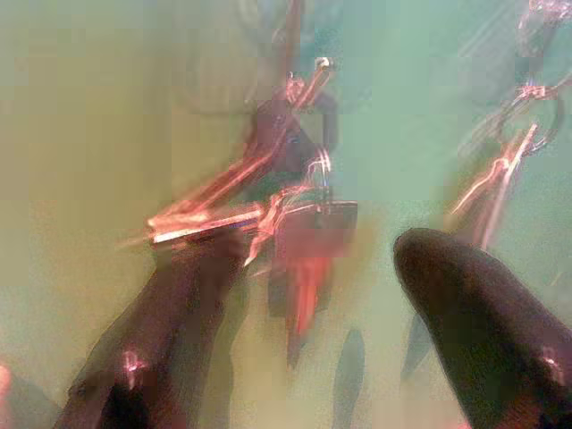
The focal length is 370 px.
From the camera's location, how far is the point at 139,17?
0.264ft

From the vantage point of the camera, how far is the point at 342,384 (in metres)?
0.174

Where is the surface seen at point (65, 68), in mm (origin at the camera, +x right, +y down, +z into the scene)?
(-50, -33, 79)

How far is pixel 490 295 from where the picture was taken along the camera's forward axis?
68 mm

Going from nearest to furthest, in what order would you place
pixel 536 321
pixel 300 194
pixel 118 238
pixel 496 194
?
pixel 536 321, pixel 118 238, pixel 300 194, pixel 496 194

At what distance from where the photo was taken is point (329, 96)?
4.06 inches

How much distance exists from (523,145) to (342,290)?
0.092 m

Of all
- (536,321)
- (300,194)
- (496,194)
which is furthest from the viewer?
(496,194)

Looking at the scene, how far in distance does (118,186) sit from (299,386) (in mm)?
115

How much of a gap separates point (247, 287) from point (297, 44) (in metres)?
0.070

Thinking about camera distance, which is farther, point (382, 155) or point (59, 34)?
point (382, 155)

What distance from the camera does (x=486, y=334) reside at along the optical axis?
6.8 centimetres

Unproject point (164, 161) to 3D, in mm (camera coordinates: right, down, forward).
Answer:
(-33, -15, 94)

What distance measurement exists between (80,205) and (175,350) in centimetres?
4.8

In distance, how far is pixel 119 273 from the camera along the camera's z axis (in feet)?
0.322

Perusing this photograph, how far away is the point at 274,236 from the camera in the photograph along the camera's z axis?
11.7 centimetres

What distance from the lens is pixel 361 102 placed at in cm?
10.9

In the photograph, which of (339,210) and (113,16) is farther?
(339,210)

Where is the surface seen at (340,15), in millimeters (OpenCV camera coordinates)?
(13, -54, 97)

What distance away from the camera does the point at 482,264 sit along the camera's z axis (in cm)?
7.7

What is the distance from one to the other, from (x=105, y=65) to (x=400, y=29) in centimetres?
8.1

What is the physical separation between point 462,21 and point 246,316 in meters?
0.117
